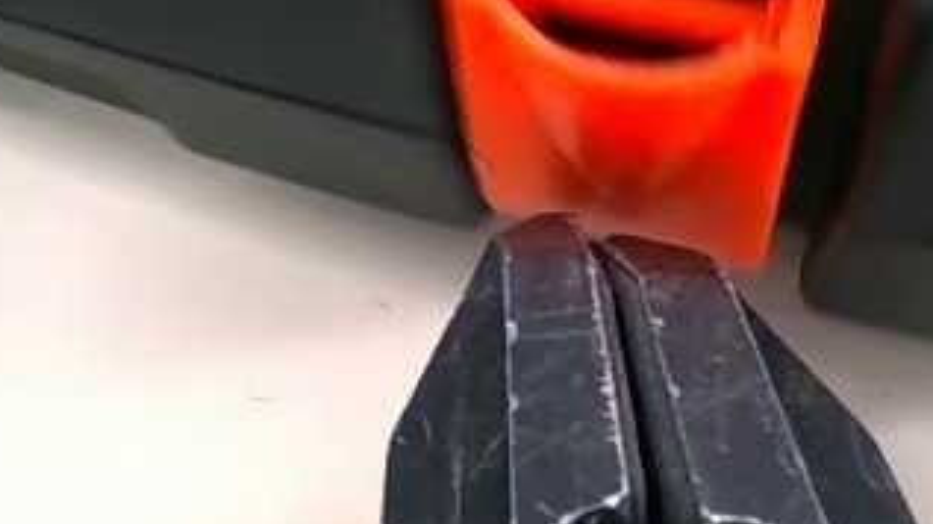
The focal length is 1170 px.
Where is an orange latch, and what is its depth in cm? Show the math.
Pixel: (628, 98)
Edge pixels: (447, 31), (798, 109)
Size in the image = √((798 − 447)² + (109 − 31)²) = 360 px
Real size ≈ 2.7 cm
Distance from the camera = focal length × real size ÷ size in the image = 1170 × 2.7 ÷ 360 = 8.8 cm
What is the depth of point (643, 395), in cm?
7.2
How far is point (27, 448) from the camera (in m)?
0.122
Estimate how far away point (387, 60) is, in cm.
9.6
